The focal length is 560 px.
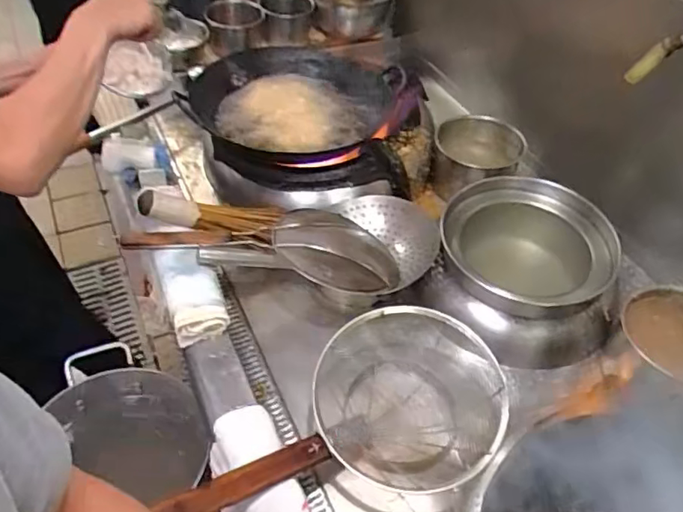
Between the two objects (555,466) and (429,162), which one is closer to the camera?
(555,466)

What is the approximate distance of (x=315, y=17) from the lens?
155.3cm

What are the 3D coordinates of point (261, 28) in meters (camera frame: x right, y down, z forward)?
(-0.206, -0.588, 1.456)

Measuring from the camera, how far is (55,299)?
3.435 ft

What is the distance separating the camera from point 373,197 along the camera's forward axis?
3.750 ft

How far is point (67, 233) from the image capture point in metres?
2.17

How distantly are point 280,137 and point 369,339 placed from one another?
481 mm

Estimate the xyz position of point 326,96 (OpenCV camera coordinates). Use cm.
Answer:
(-3.4, -37.4, 131.4)

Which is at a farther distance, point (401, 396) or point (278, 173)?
point (278, 173)

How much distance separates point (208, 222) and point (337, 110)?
0.44 metres

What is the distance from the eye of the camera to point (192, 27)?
1467mm

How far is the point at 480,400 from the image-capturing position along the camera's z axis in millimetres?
881

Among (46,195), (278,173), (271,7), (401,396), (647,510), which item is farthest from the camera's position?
(46,195)

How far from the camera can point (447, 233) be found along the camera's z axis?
1101 mm

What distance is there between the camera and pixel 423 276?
1043mm

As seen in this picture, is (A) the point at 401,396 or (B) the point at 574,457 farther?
(A) the point at 401,396

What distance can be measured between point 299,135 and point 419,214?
316mm

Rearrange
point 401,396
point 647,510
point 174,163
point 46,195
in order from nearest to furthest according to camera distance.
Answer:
1. point 647,510
2. point 401,396
3. point 174,163
4. point 46,195

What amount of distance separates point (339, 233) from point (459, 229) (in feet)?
0.79

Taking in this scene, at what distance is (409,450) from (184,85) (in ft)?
3.51

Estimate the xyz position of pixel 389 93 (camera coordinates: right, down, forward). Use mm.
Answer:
(107, -366, 1260)

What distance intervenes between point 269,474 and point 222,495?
0.07 m

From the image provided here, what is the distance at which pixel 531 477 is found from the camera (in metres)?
0.69
